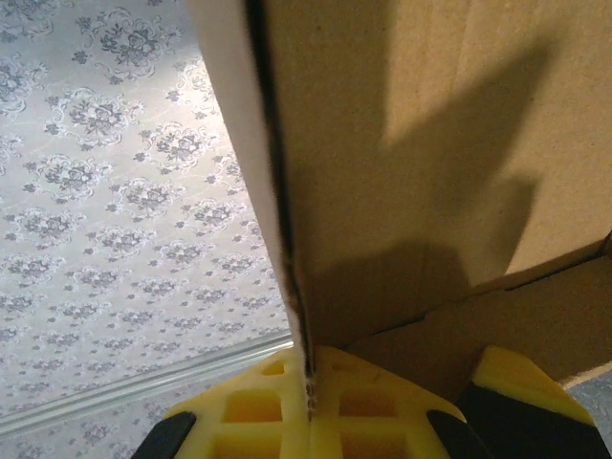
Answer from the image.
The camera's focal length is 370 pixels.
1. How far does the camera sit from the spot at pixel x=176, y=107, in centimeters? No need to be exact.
40 centimeters
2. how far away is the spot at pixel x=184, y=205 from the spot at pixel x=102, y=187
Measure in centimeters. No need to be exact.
10 centimeters
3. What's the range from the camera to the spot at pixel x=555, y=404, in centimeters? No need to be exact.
11 centimeters
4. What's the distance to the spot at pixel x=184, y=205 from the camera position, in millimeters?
497 millimeters
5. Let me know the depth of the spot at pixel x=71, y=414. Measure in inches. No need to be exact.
30 inches
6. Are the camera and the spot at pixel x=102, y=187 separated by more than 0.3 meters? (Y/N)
Y
